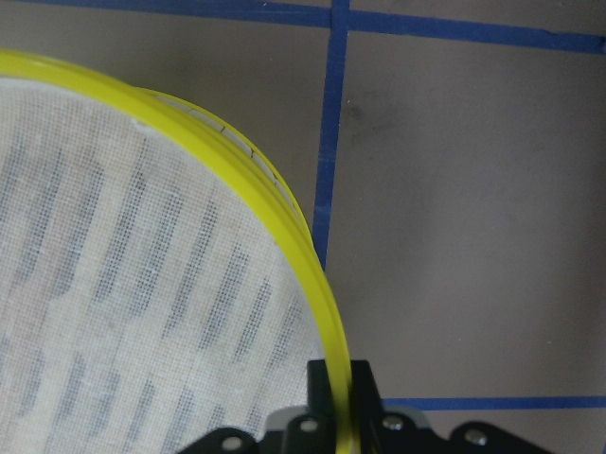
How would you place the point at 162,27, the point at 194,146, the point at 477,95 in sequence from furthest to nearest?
the point at 477,95 > the point at 162,27 > the point at 194,146

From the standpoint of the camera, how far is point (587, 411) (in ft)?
1.06

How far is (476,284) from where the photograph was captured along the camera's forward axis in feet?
0.93

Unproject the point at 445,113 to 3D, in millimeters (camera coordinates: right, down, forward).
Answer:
(78, -63, 250)

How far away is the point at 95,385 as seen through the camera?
0.564 feet

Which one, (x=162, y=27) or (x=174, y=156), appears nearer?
(x=174, y=156)

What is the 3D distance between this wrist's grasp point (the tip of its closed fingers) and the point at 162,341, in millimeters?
69

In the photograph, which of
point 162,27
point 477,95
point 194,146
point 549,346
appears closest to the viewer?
point 194,146

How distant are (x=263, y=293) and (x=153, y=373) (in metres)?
0.06

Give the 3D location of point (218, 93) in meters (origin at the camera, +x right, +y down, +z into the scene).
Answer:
(-0.048, -0.070, 0.234)

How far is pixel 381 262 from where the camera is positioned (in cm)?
27.2

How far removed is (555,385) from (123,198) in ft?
1.03

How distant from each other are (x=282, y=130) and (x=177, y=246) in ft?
0.35

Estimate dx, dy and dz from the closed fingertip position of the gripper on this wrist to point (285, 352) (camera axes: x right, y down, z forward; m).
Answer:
(-0.019, -0.013, 0.002)

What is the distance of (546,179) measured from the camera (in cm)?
26.8

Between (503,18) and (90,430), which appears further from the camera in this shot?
(503,18)

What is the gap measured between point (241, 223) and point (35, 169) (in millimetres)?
78

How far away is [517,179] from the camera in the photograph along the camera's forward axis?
266 millimetres

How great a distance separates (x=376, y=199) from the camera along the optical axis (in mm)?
260

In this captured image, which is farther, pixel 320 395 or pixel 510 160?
pixel 510 160

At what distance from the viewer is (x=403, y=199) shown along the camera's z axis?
10.31 inches

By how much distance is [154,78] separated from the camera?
0.23 metres

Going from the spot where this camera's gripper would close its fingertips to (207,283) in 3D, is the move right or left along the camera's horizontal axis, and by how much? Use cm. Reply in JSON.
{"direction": "left", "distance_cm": 4.8}

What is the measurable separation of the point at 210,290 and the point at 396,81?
155 millimetres

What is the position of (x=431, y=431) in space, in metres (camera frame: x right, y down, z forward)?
(0.032, 0.054, 0.112)

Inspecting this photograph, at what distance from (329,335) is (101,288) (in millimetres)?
93

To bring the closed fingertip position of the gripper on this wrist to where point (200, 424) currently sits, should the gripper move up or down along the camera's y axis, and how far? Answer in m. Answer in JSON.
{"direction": "down", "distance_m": 0.019}
